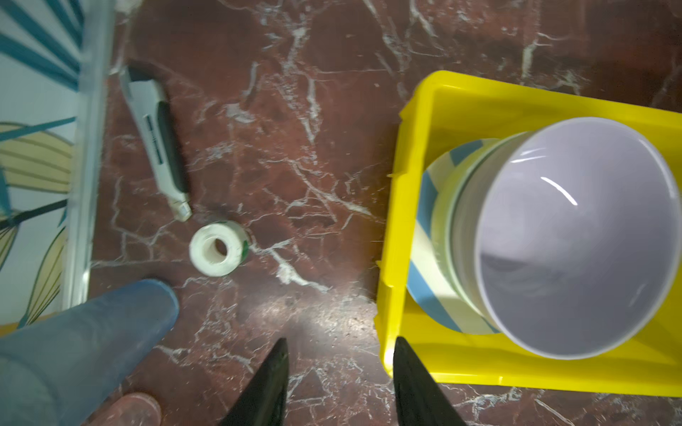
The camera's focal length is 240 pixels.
Prompt: would 2 cm of forward travel leave the gripper short of the bluish ribbed tumbler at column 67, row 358
Write 1 for yes and 0 for no.
Response: 1

Prompt: In the photo, does the bluish ribbed tumbler appear to the left of the hand? Write 1 for yes and 0 for no.
Response: 1

Prompt: In the camera on the hand, the utility knife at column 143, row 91 is how much up or down from the gripper center line? Use a full sentence.
Response: In gripper coordinates, the vertical delta from the gripper's pointing axis to the utility knife is 8.2 cm up.

Prompt: Estimate the straight-line distance from the gripper tips to the blue-white striped plate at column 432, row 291. Use a full sentence.
Response: The gap between the jaw tips and the blue-white striped plate is about 20.2 cm.

Prompt: How far do I need to slide sideways to line up with the white tape roll? Use a full sentence.
Response: The lateral move that lines the hand up with the white tape roll is 13.4 cm left.

Prompt: What's the sideways correction so the jaws line up with the utility knife? Use a full sentence.
Response: The off-center distance of the utility knife from the gripper centerline is 20.1 cm left.

